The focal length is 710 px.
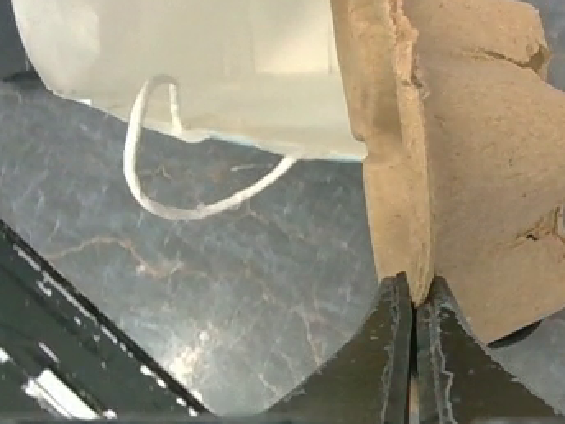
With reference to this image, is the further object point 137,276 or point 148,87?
point 137,276

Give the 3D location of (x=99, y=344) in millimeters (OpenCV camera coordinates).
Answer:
(-133, 99, 569)

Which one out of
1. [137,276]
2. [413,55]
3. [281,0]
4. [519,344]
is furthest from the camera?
[137,276]

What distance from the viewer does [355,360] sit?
97 millimetres

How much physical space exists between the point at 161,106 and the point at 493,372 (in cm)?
28.3

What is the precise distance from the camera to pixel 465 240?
0.14m

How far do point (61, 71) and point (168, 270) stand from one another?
9.76 inches

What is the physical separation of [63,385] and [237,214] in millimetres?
178

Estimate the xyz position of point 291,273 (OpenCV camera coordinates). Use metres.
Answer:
(0.009, 0.048, 0.562)

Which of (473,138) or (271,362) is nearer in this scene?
(473,138)

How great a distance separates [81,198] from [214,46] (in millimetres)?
299

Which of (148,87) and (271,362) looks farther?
(271,362)

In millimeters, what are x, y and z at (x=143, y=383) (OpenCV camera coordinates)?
(-99, 127, 555)

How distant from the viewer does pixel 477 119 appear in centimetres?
13.6

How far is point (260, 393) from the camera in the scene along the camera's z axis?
537mm

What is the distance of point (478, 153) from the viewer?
0.13 metres

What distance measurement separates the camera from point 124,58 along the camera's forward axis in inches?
13.59

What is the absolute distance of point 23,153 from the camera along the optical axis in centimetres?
63.1

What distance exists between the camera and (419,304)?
12.2 cm

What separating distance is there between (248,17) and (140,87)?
0.198 feet

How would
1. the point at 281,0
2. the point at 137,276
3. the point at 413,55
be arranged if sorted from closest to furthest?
the point at 413,55 < the point at 281,0 < the point at 137,276

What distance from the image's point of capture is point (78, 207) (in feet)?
2.00

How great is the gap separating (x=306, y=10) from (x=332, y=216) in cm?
25.2
